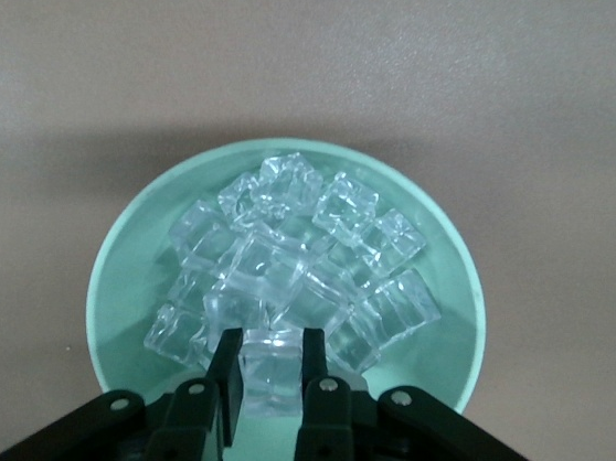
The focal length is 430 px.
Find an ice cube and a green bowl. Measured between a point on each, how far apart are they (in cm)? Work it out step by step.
Ice cube: at (390, 243), depth ≈ 15.9 cm
Green bowl: at (438, 361), depth ≈ 15.5 cm
Difference across the image ≈ 4.6 cm
Depth difference = 15.9 - 15.5 = 0.4 cm
Distance = sqrt(difference across the image^2 + depth difference^2) = sqrt(4.6^2 + 0.4^2) = 4.6 cm
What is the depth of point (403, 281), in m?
0.162
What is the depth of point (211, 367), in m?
0.131
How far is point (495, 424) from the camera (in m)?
0.206
